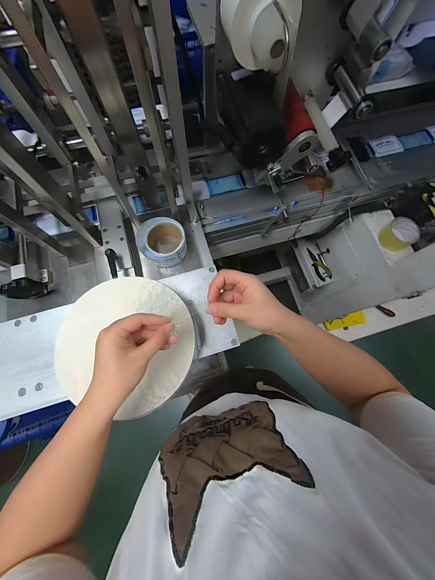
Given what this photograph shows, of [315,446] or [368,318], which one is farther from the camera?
[368,318]

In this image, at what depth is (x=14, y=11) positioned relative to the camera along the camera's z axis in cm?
19.3

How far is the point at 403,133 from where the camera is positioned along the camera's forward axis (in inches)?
25.82

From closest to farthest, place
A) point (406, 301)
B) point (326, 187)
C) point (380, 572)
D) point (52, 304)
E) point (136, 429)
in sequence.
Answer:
point (380, 572)
point (52, 304)
point (326, 187)
point (136, 429)
point (406, 301)

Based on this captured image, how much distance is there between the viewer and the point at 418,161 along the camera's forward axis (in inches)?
25.47

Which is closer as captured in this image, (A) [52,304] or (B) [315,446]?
(B) [315,446]

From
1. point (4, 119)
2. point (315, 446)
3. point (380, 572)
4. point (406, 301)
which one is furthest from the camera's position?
point (406, 301)

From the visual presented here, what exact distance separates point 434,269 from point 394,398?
1.404 ft

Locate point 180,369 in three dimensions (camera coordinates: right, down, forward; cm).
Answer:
(-6.2, 13.6, 38.2)

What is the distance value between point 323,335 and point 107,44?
472mm

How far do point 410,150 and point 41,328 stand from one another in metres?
1.05

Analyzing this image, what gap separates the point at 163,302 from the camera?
0.41 meters

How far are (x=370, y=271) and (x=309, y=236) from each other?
0.24 m

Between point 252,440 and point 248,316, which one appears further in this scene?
point 248,316

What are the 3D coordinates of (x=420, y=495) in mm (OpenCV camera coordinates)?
(157, 160, 175)

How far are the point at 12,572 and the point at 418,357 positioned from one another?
1759 millimetres

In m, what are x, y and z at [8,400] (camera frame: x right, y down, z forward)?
(-0.373, 0.198, 0.403)

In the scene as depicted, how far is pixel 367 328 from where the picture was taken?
1274mm

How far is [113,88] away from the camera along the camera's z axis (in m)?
0.32

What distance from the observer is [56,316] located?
454mm

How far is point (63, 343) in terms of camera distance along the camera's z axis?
0.38m

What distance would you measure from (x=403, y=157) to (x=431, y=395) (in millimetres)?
1355

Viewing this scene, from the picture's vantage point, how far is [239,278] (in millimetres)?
302
